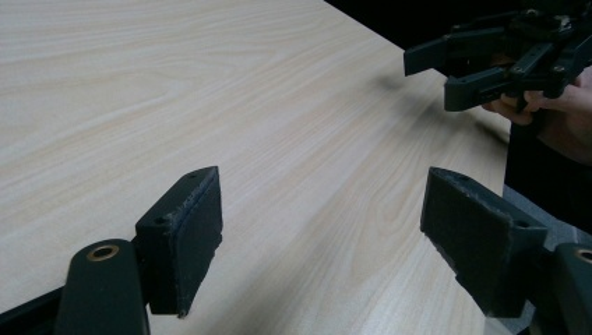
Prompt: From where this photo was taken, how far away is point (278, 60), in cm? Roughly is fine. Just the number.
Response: 28

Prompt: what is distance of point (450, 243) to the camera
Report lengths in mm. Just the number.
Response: 86

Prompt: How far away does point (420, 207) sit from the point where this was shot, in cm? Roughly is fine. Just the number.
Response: 21

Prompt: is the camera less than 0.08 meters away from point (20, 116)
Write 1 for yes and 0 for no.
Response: 0

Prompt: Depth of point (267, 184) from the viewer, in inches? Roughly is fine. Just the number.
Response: 7

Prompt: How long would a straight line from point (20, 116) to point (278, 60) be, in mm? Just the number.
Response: 191

